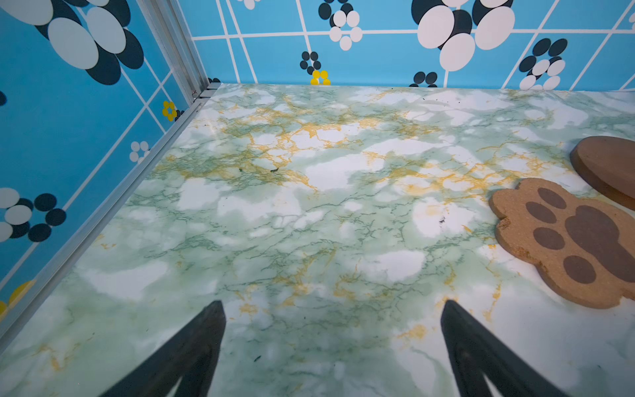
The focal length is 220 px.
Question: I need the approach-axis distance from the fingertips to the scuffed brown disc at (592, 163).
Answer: 6.2 in

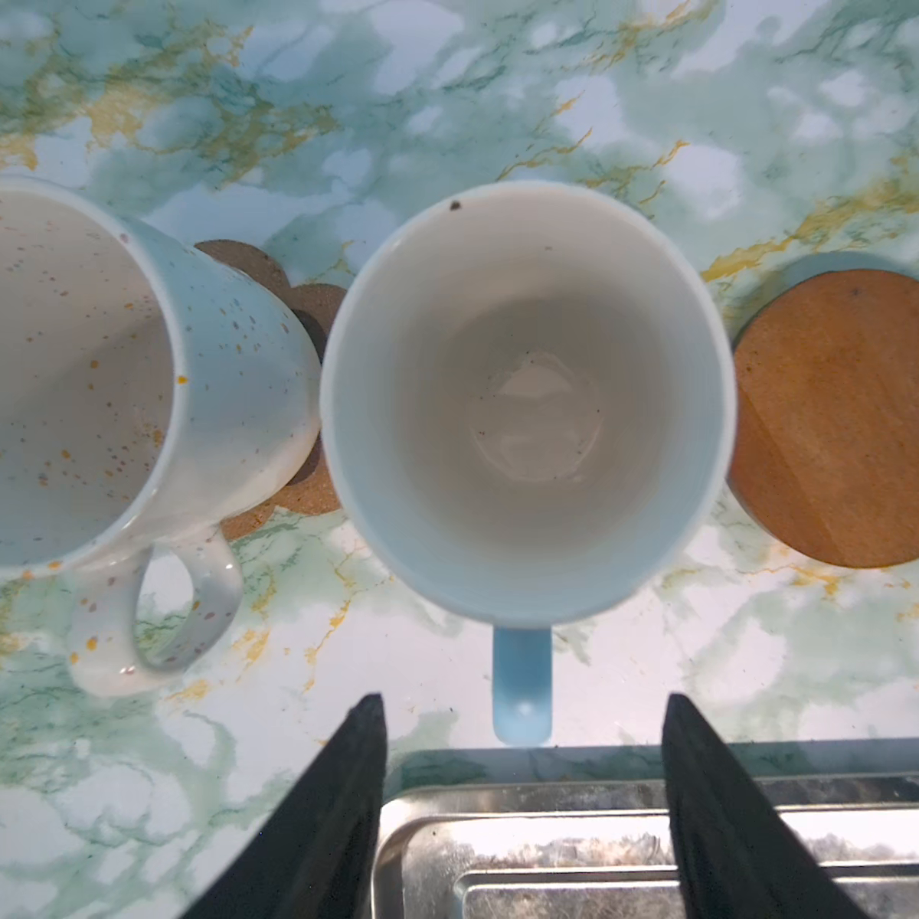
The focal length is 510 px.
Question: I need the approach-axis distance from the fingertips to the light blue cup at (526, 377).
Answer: 5.1 in

